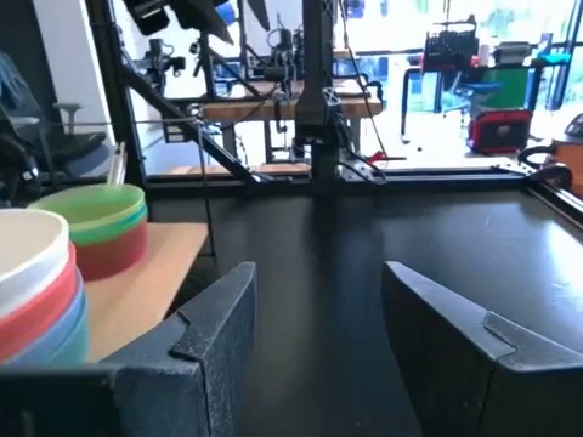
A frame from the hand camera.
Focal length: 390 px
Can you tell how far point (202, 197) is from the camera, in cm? About 75.1 cm
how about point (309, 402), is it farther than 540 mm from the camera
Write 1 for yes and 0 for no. 0
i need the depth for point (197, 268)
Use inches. About 19.8 in
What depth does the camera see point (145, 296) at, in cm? About 37.5 cm
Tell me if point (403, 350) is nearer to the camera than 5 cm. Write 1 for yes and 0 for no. 0
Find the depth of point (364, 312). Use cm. About 41.0 cm
